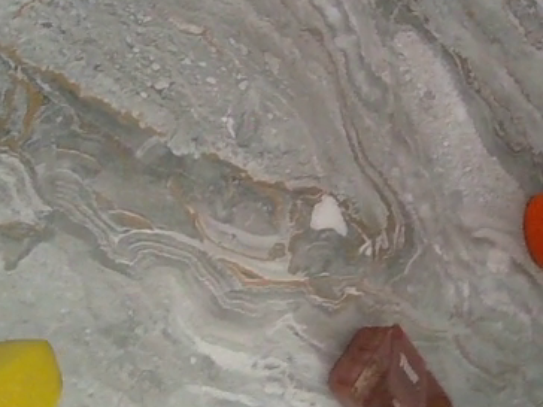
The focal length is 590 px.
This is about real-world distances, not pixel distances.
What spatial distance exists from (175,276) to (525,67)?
11.88 inches

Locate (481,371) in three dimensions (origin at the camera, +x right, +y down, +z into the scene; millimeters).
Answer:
(117, 94, 323)

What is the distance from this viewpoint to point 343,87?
29.3cm

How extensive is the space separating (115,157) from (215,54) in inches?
2.56

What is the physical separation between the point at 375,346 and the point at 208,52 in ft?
0.481

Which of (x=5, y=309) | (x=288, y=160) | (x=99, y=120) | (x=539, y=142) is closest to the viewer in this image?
(x=5, y=309)

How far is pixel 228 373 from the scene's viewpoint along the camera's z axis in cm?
23.8

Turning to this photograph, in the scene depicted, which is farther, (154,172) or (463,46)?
(463,46)

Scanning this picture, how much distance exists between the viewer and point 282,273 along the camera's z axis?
258 mm

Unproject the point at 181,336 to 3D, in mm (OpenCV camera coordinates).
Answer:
(-33, 49, 229)

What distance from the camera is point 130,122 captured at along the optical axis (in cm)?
22.8

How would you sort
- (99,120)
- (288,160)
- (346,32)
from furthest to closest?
(346,32), (288,160), (99,120)

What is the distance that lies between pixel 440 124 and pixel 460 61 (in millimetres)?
51

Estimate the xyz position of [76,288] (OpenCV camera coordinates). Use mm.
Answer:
(-65, 28, 210)

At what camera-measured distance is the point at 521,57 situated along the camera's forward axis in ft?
1.297

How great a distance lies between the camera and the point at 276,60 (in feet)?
0.891

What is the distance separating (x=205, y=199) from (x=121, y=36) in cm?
7.1

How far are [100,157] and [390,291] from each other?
153mm

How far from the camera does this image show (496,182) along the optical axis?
0.356 m

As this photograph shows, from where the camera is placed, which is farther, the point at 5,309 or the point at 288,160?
the point at 288,160

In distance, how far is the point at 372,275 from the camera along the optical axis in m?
0.287

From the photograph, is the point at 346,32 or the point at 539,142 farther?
the point at 539,142

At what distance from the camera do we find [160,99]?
0.775ft
